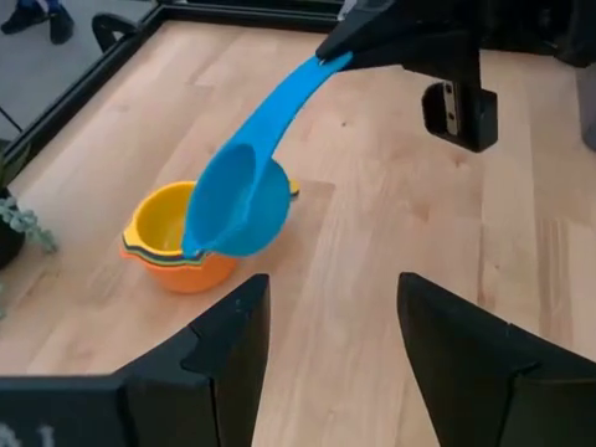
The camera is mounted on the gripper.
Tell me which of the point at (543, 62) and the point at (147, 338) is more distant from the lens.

point at (543, 62)

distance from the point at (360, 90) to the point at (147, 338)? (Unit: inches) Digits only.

14.8

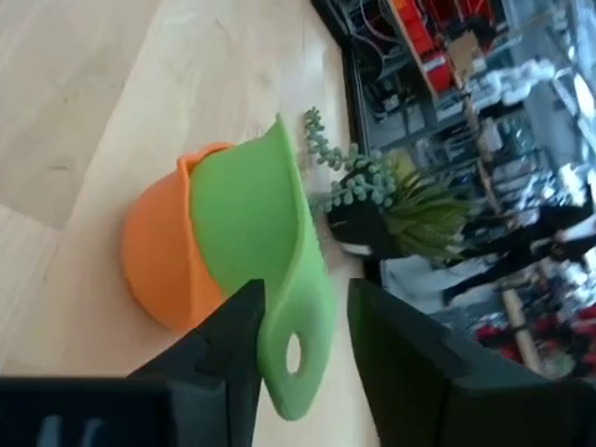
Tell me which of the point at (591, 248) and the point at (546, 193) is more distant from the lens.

point at (546, 193)

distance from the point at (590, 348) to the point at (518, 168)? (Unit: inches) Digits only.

76.3

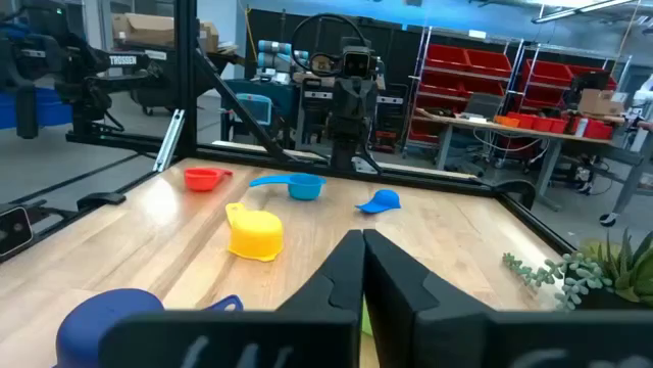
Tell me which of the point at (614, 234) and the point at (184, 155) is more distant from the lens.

point at (614, 234)

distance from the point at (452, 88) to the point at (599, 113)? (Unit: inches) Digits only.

56.4

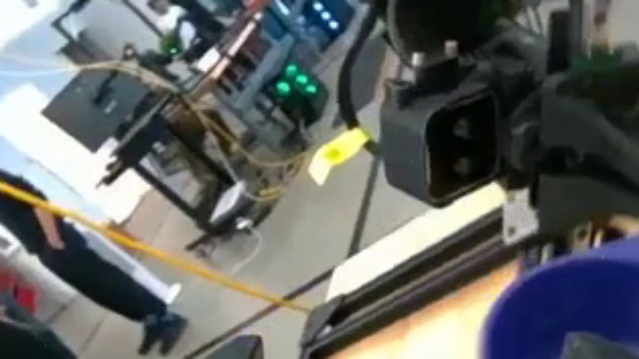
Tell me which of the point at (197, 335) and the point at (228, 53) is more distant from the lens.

point at (228, 53)

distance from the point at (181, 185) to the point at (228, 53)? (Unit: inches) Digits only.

43.6

